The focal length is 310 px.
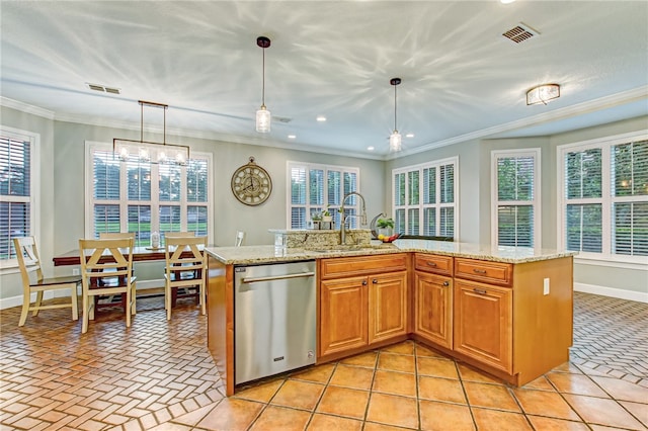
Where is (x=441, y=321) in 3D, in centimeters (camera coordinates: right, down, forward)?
(104, 93, 272)

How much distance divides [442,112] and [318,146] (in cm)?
283

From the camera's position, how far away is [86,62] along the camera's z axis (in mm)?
3035

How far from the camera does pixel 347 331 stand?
8.68 ft

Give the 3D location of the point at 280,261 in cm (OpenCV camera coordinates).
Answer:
(-32, 34, 231)

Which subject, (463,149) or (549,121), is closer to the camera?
(549,121)

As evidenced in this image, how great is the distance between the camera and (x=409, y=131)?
217 inches

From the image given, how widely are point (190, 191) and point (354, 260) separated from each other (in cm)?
397

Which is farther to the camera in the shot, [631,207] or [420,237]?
[420,237]

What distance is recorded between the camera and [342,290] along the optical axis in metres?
2.62

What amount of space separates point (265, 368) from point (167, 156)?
339cm

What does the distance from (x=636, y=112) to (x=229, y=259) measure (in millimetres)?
5497

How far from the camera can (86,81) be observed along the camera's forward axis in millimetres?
3461

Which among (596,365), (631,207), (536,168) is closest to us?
(596,365)

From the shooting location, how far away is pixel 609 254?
466 cm

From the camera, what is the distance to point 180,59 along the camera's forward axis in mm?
3002

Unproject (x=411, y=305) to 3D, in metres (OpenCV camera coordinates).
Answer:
(0.85, 0.87, 3.02)

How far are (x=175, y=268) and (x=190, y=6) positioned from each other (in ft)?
9.39

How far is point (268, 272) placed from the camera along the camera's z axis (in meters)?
2.28

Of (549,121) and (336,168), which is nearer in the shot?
(549,121)

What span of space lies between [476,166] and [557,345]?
3.79 metres

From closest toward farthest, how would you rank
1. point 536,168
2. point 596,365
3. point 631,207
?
point 596,365 → point 631,207 → point 536,168

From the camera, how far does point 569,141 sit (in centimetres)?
508
